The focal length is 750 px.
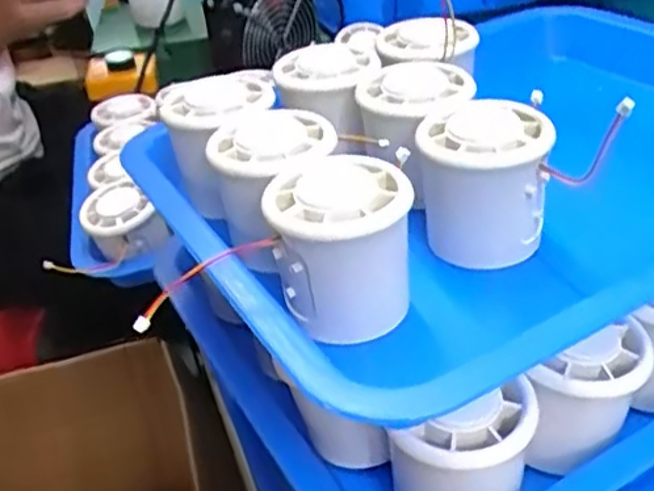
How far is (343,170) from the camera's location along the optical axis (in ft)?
0.99

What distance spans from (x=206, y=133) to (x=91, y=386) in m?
0.70

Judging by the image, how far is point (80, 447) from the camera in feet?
3.40

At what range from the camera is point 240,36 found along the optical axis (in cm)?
77.3

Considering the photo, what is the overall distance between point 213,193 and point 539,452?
0.611 feet

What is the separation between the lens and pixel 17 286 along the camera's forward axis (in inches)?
40.63

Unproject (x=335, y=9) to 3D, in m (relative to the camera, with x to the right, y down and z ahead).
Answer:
(0.010, -0.285, 0.906)

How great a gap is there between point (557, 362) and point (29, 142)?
986 mm

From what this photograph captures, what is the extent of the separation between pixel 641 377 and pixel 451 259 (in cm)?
9.5

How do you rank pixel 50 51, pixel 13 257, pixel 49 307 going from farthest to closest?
pixel 50 51 > pixel 49 307 > pixel 13 257

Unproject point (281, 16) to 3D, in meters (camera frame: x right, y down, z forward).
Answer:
(-0.049, -0.250, 0.820)

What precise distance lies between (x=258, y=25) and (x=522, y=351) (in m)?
0.61

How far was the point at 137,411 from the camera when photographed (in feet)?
3.34

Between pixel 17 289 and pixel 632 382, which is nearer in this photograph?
pixel 632 382

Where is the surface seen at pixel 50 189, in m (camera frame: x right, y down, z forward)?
(-0.361, -0.073, 0.984)

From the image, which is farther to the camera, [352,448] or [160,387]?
[160,387]

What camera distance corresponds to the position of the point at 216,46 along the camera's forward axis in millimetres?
813

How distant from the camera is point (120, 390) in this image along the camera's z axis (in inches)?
38.54

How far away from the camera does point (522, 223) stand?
1.060 ft

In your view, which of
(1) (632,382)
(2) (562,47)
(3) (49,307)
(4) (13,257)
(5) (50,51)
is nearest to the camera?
(1) (632,382)

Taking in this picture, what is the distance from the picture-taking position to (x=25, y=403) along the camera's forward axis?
3.153 ft

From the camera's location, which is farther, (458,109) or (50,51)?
(50,51)

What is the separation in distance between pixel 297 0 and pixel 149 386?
0.52 m
